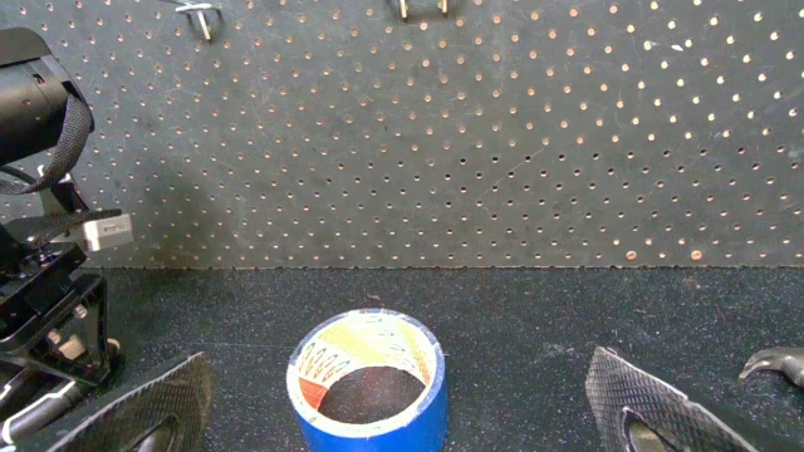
To keep a napkin apart from the pegboard seen at (534, 133), which side of the photo, left or right, should it be placed on?
[A] left
[B] right
[A] left
If I push the pegboard seen at (534, 133) from its left side, will it move away from the centre or toward the centre of the photo?
[A] away from the centre
[B] toward the centre
[A] away from the centre
